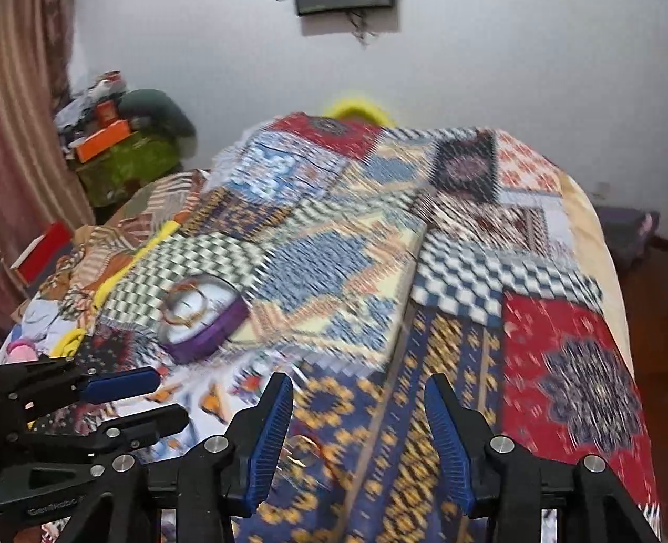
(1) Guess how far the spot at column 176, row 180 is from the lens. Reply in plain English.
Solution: Looking through the camera, the spot at column 176, row 180 is about 105.8 centimetres away.
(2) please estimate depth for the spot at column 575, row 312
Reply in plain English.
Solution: The z-distance from the camera to the spot at column 575, row 312 is 25.5 centimetres.
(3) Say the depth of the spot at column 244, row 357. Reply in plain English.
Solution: The depth of the spot at column 244, row 357 is 25.8 centimetres.
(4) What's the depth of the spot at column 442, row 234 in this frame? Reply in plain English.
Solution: The camera sees the spot at column 442, row 234 at a depth of 39.1 centimetres.
